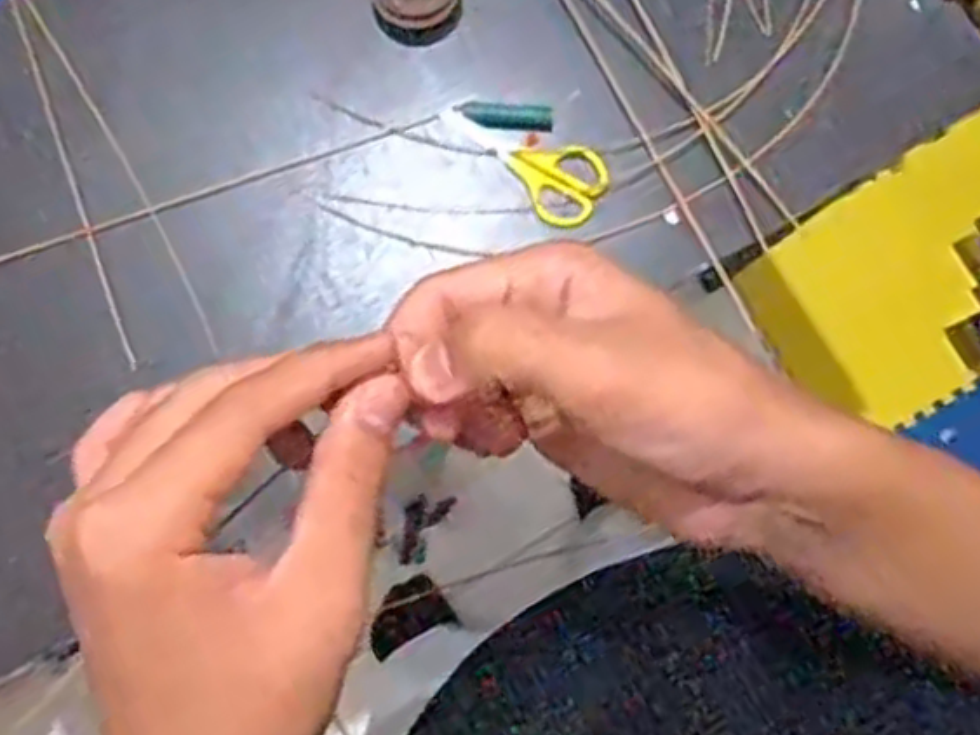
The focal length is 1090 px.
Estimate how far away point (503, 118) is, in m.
0.717
